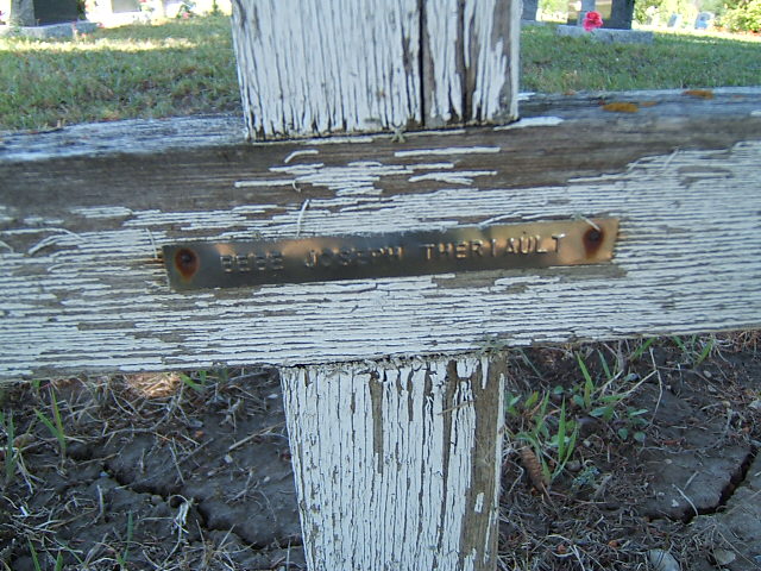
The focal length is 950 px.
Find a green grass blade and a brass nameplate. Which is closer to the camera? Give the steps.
Green grass blade: pixel (58, 422), depth ≈ 51.1 cm
Brass nameplate: pixel (389, 255), depth ≈ 29.1 cm
Comparison: 29.1 < 51.1
Closer: brass nameplate
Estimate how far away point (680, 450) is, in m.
0.56
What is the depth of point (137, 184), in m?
0.28
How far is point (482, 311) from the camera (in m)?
0.30
